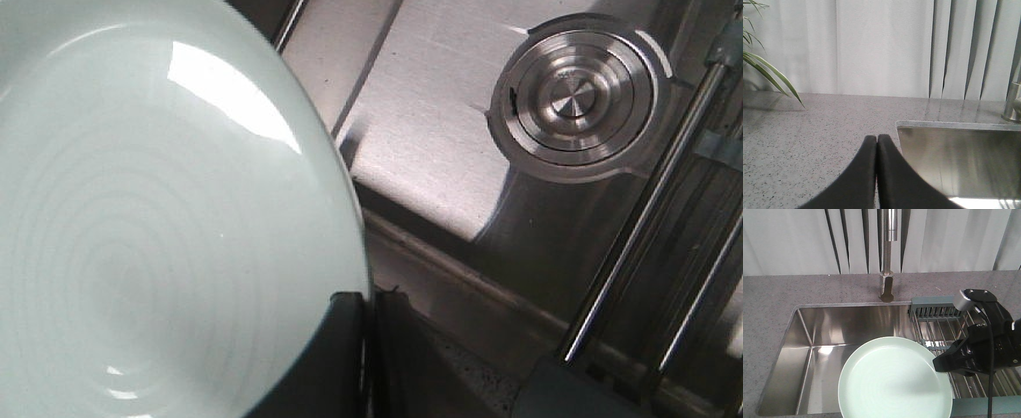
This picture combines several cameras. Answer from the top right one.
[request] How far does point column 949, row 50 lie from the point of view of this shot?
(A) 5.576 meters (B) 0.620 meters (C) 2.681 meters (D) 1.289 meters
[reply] B
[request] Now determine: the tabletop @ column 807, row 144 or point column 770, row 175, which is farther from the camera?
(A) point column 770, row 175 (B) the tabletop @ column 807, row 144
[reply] B
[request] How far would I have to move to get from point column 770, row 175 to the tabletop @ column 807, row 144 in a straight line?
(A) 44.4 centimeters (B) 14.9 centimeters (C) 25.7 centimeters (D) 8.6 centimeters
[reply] D
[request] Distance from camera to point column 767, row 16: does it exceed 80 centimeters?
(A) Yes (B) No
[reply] B
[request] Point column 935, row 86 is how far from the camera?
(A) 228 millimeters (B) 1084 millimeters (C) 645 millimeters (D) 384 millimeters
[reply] C
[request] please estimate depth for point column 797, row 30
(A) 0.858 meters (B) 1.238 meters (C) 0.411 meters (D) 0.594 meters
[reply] D
